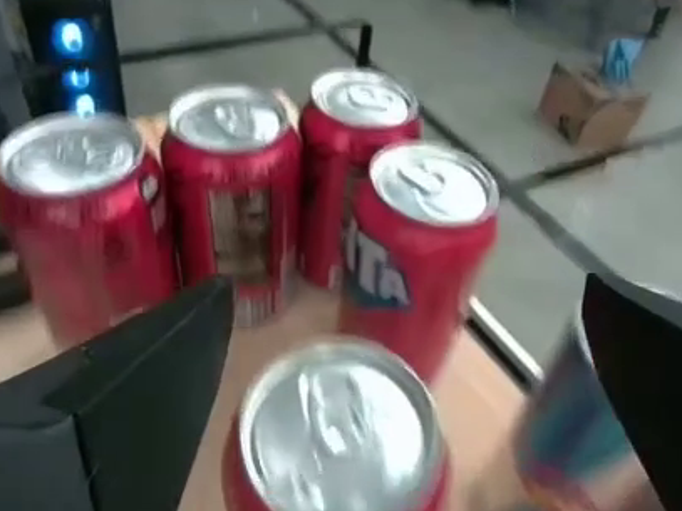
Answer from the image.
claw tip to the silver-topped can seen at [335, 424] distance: 5.3 centimetres
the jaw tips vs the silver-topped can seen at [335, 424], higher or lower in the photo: higher
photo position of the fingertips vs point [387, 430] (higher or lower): higher
